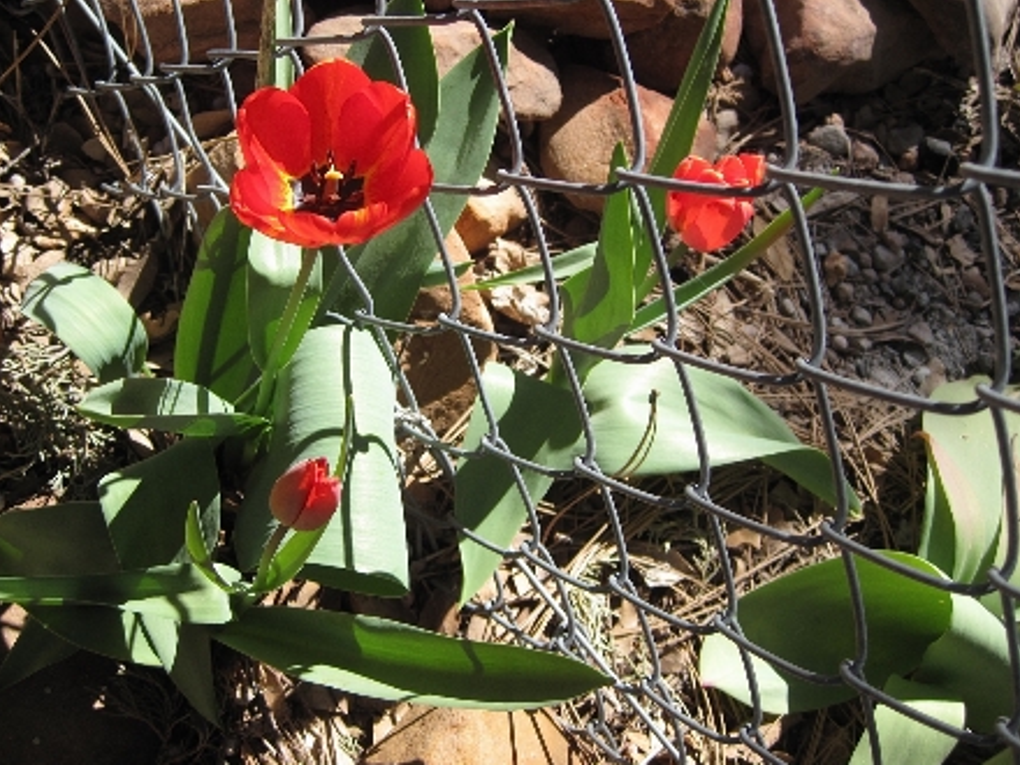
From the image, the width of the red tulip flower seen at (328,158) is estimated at 3 inches.
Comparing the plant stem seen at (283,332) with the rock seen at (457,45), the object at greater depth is the rock.
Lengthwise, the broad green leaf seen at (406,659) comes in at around 6 inches.
